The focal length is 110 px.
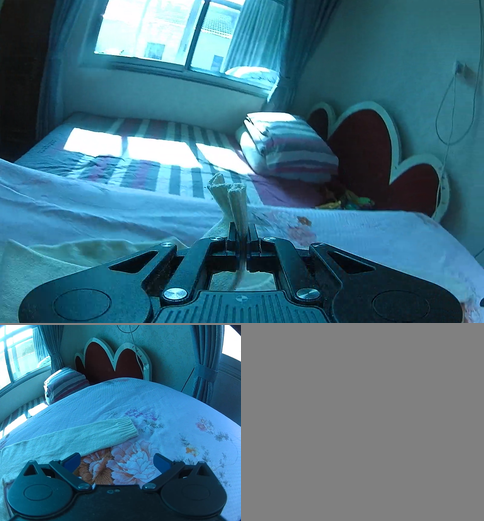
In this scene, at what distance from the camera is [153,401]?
1.086 ft

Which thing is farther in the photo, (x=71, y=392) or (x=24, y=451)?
(x=71, y=392)

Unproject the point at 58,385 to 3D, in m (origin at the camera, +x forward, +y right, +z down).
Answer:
(1.002, -0.629, -0.450)

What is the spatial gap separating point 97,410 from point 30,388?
1.68m

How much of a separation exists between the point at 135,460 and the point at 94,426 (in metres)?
0.12

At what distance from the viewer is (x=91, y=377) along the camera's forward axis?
1322 mm

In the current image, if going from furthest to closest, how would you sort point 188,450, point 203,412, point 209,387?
point 209,387 → point 203,412 → point 188,450

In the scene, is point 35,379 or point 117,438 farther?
point 35,379

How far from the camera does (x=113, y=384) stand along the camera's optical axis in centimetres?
47.0

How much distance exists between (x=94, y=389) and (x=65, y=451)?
1.039ft

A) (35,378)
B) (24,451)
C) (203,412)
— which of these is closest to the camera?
(24,451)

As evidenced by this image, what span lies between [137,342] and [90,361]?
0.71 metres

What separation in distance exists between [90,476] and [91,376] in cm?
139.6

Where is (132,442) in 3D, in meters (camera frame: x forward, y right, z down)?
(0.220, 0.030, 0.027)

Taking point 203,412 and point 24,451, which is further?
point 203,412

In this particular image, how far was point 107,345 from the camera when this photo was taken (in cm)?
85.7

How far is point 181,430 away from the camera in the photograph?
0.23m

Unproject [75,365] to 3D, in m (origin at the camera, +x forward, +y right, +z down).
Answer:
(1.519, -0.693, -1.022)

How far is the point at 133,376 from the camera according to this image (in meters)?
0.82

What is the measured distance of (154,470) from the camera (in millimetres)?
165

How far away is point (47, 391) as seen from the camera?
1016mm

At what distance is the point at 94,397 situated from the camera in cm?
38.7

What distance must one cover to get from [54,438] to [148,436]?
0.22 meters
